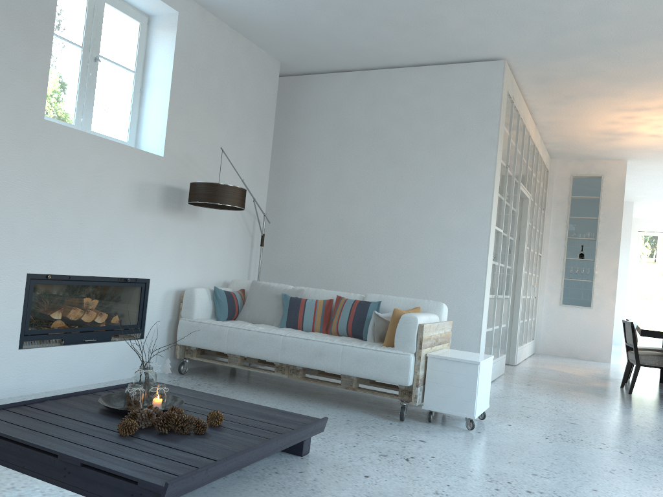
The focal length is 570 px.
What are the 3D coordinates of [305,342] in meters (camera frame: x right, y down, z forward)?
(-0.19, 0.66, 4.36)

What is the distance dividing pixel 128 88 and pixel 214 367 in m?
2.62

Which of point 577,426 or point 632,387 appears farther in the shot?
point 632,387

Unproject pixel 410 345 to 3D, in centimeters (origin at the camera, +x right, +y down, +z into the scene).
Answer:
(56, 63, 405)

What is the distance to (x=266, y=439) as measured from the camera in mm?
2681

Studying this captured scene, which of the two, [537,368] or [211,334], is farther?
[537,368]

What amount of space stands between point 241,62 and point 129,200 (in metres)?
2.00

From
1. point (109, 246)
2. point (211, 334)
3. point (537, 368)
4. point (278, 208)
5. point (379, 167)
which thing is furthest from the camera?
point (537, 368)

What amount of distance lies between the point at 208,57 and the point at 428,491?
4.13 metres

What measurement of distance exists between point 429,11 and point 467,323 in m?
2.83

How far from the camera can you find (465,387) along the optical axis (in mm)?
3980

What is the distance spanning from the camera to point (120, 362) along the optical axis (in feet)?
14.8

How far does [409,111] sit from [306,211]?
155 cm

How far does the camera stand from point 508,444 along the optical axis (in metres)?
3.73

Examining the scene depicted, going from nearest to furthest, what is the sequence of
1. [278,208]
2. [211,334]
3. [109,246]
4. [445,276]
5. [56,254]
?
1. [56,254]
2. [109,246]
3. [211,334]
4. [445,276]
5. [278,208]

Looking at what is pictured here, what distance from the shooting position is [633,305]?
1546 cm

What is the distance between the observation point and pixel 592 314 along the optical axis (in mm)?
9201

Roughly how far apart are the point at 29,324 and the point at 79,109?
5.51 feet

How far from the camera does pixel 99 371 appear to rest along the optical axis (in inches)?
171

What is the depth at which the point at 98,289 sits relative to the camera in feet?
14.1

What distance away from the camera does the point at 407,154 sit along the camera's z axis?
19.4 feet

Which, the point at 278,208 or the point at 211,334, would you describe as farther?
the point at 278,208

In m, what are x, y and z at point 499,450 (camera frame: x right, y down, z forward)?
(1.05, 1.22, 3.59)
